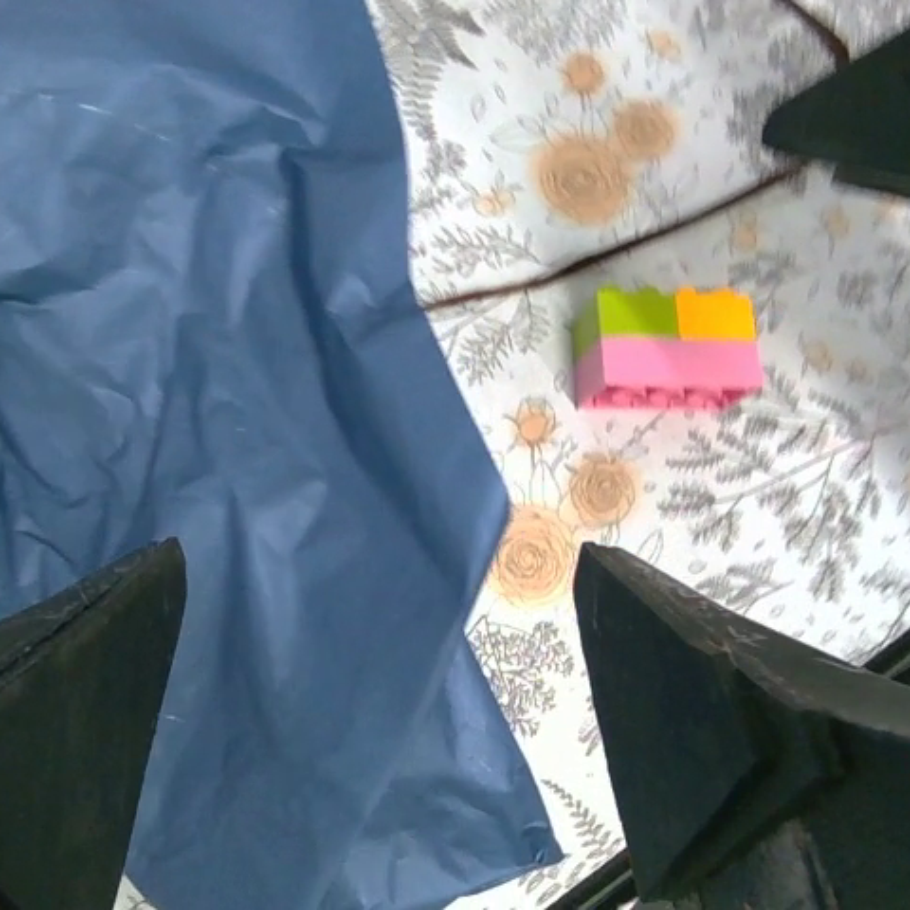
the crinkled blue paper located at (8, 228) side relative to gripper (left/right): left
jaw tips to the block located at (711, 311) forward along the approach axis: 16.9 cm
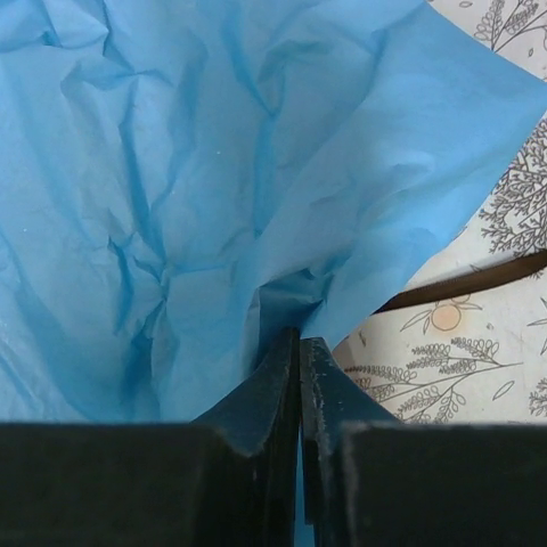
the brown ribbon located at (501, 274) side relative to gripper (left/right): right
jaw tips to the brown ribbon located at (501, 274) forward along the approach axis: 4.3 cm
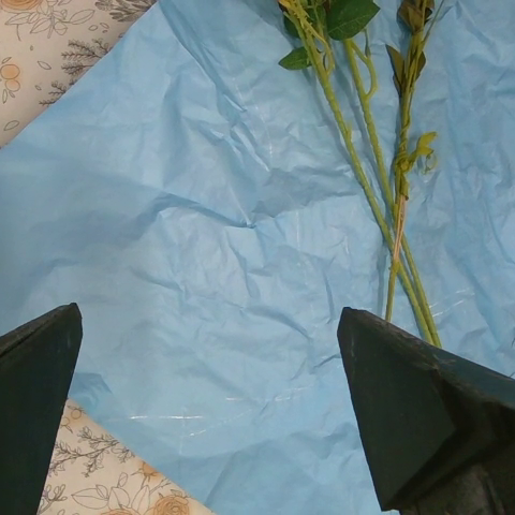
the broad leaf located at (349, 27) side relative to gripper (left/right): right
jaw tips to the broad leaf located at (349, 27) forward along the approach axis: 27.4 cm
